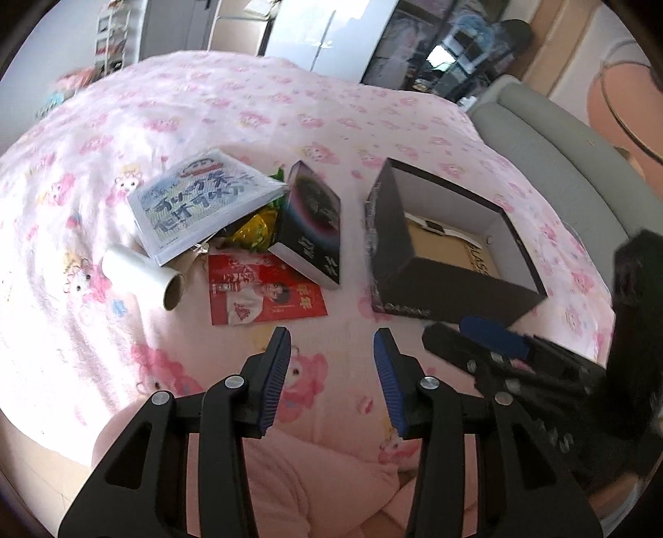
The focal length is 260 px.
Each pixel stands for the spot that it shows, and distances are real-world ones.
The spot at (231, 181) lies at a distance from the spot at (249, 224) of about 6.0 centimetres.
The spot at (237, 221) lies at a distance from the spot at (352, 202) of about 23.6 centimetres.
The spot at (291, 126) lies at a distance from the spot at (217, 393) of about 62.4 centimetres.
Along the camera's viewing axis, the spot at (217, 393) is 6.7 centimetres out.
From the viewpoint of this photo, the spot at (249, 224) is 31.1 centimetres away.
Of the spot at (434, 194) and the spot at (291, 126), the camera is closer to the spot at (434, 194).
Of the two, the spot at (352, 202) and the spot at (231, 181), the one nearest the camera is the spot at (231, 181).
